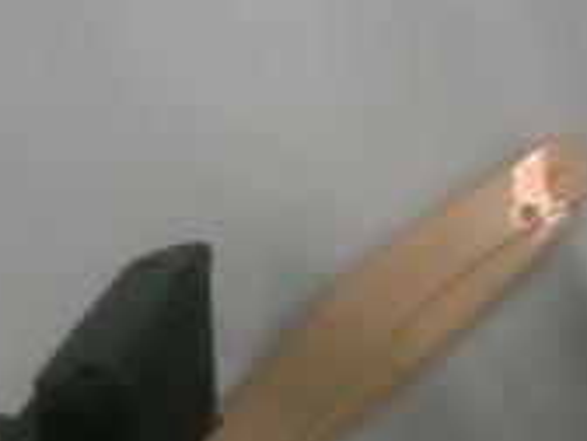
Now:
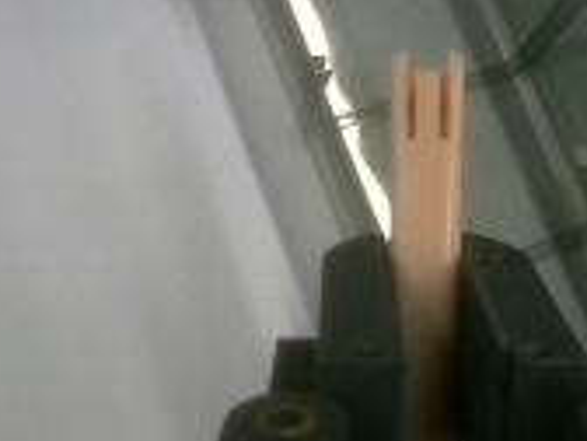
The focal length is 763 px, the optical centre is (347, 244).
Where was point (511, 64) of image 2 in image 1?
out of view
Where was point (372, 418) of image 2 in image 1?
on the gripper
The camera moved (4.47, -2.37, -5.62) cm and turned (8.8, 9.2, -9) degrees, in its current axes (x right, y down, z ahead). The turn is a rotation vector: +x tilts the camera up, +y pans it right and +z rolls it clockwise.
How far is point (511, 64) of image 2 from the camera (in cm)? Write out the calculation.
Match in image 1: out of view, so can't triangulate
Depth by eye ≈ 20.4 cm
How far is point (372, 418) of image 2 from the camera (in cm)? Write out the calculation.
Match in image 1: it moves with the camera, so can't triangulate
Depth by eye ≈ 7.3 cm
